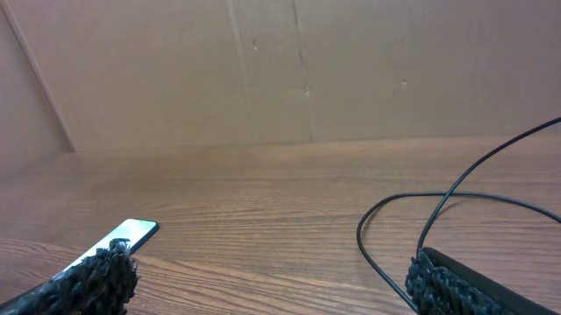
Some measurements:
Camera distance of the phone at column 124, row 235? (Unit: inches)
17.4 inches.
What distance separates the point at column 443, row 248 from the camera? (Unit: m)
0.315 metres.
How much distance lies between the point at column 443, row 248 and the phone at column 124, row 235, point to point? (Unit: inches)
17.5 inches.
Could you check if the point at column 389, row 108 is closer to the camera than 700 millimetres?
Yes.
